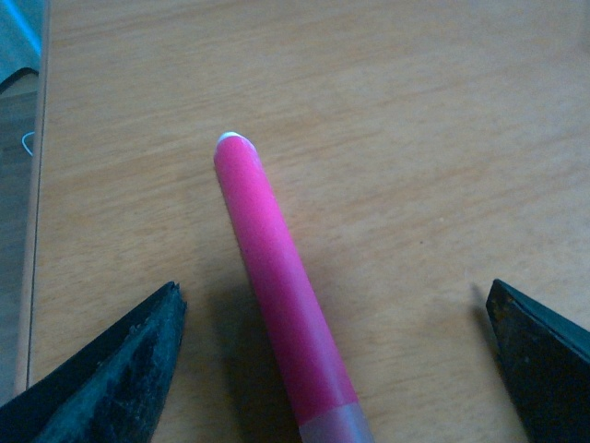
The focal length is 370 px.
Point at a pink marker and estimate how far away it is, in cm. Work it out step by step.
Location: (277, 295)
Opposite edges: (259, 303), (310, 283)
Apparent size = sqrt((310 - 259)**2 + (303 - 283)**2) = 55 px
Physical size ~ 1.5 cm
Distance from the camera = focal length * physical size / apparent size = 370 * 1.5 / 55 = 10.1 cm
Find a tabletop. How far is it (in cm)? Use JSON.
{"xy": [415, 111], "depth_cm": 16.0}
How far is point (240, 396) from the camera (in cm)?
9.4
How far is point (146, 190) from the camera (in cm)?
13.6
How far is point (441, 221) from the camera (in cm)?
12.4
